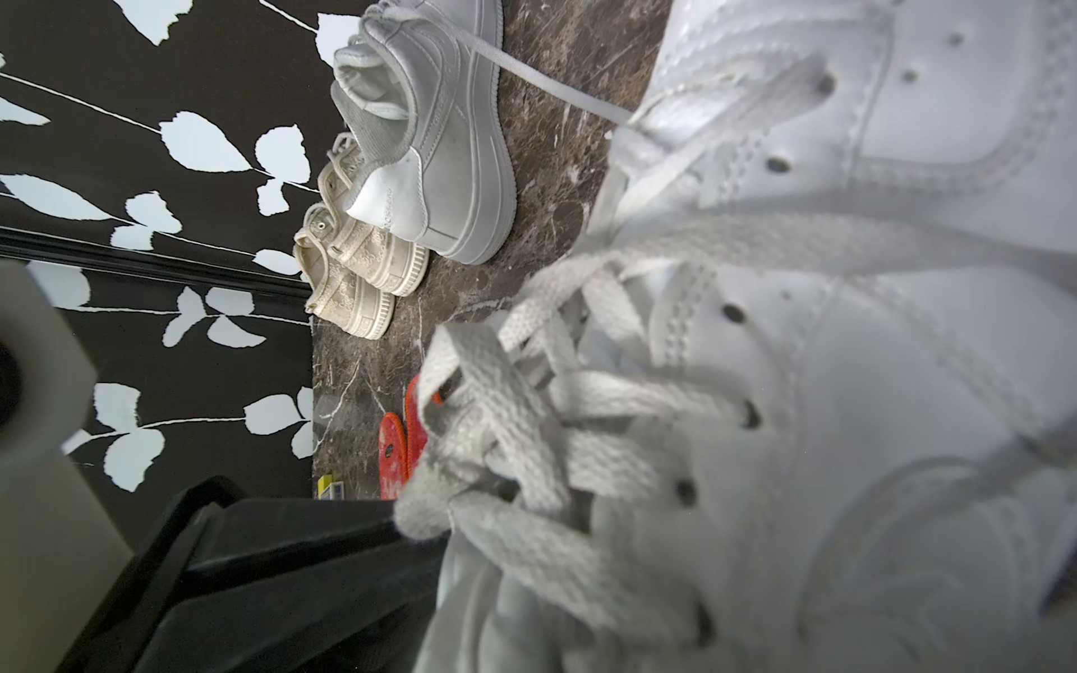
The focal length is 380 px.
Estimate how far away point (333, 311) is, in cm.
43.8
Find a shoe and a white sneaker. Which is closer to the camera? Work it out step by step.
Shoe: pixel (345, 300), depth: about 43.9 cm
White sneaker: pixel (387, 260), depth: about 37.5 cm
Depths: 37.5 < 43.9
Answer: white sneaker
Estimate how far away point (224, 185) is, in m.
0.60
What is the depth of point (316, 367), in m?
0.75
